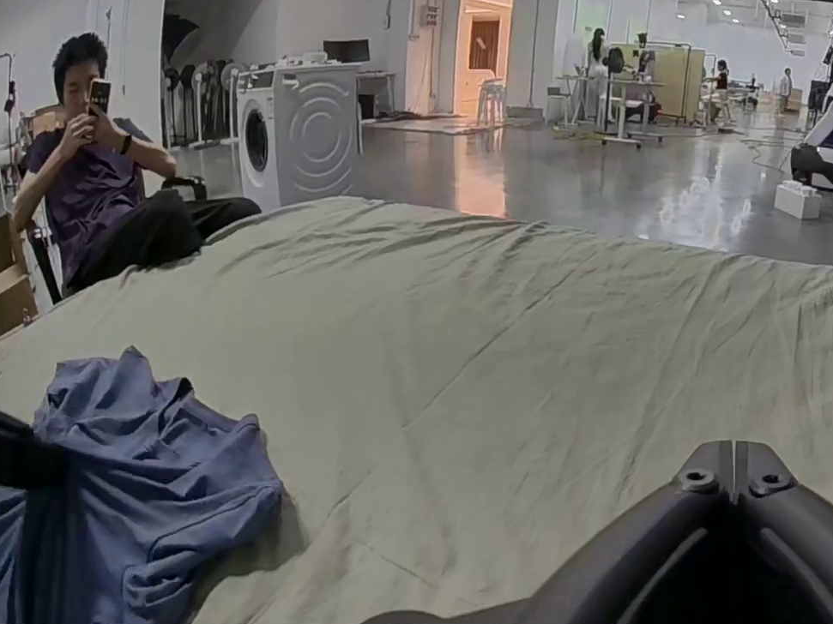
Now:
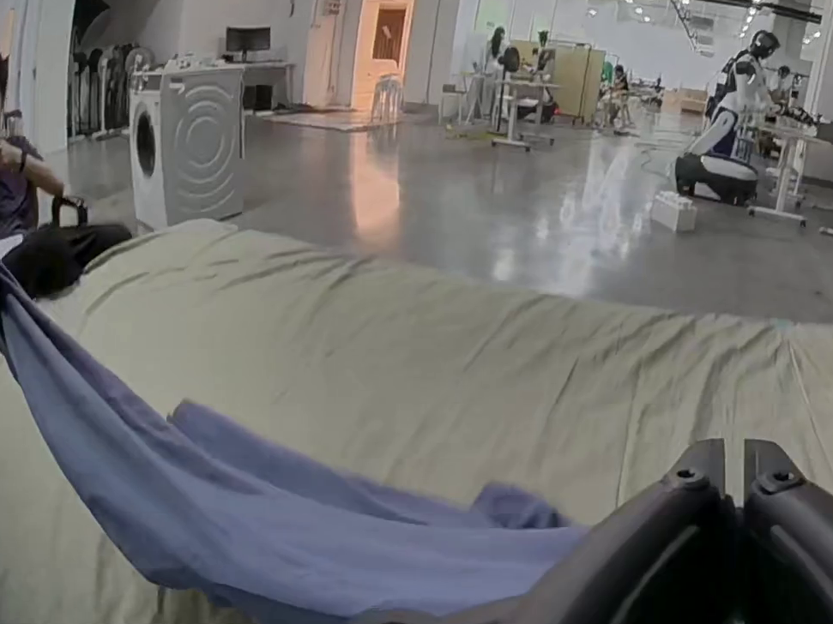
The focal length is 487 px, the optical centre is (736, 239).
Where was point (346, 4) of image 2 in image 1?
[442, 15]
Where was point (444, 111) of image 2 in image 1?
[549, 114]
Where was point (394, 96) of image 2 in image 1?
[498, 100]
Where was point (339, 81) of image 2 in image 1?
[440, 88]
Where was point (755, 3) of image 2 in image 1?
out of view
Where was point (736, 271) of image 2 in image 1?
out of view
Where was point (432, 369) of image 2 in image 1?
[652, 318]
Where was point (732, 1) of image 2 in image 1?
out of view
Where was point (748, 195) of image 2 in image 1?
out of view
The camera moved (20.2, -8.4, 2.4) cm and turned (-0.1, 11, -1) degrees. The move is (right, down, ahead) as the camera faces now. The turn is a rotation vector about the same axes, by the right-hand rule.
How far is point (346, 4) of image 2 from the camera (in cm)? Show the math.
In image 1: (442, 15)
Lens distortion: too large to triangulate
Estimated depth ≈ 517.2 cm
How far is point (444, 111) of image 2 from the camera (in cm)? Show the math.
In image 1: (549, 114)
Lens distortion: too large to triangulate
Estimated depth ≈ 575.7 cm
